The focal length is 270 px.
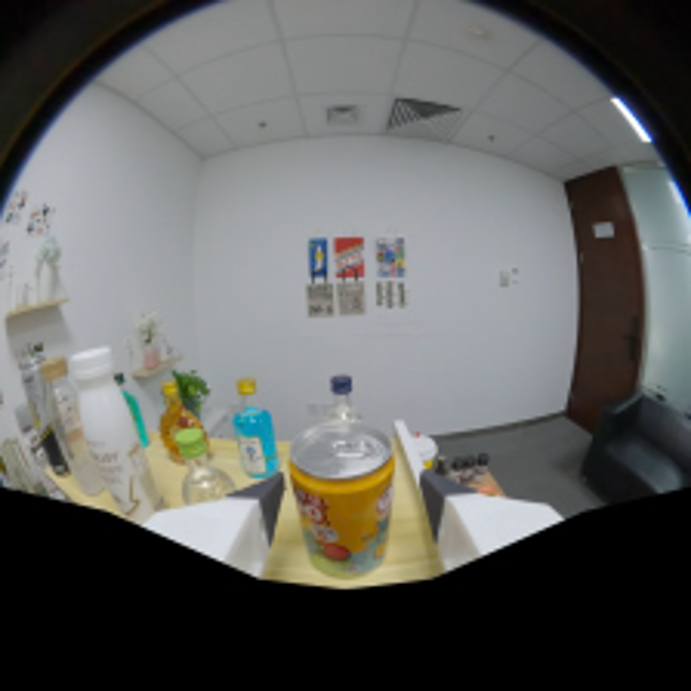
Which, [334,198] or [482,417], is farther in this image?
[482,417]

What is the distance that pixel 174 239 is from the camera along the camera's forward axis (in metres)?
1.511

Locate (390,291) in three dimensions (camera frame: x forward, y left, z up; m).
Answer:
(1.886, -0.319, 0.401)

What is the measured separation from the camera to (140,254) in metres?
1.158

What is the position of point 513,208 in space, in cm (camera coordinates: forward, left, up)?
(175.6, -145.5, 120.8)

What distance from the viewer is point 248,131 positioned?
4.616 feet

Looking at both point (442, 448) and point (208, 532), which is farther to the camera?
point (442, 448)

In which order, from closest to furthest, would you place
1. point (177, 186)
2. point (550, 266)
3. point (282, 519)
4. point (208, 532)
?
1. point (208, 532)
2. point (282, 519)
3. point (177, 186)
4. point (550, 266)

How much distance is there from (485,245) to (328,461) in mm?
2220

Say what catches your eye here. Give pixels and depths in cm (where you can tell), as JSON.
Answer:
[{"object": "yellow cap", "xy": [248, 387], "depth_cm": 22.7}, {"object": "dark brown door", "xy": [606, 294]}, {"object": "blue-capped bottle", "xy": [340, 399], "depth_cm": 23.0}, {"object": "tall white plastic bottle", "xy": [103, 430]}]

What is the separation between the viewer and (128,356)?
1106 millimetres

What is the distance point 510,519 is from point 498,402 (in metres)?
2.433

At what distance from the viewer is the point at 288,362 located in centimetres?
196.7

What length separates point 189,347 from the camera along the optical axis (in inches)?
70.88

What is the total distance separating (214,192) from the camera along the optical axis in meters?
1.704

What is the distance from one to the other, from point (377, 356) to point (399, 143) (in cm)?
173.6

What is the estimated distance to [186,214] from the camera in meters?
1.619

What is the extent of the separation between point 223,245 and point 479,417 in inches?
99.86
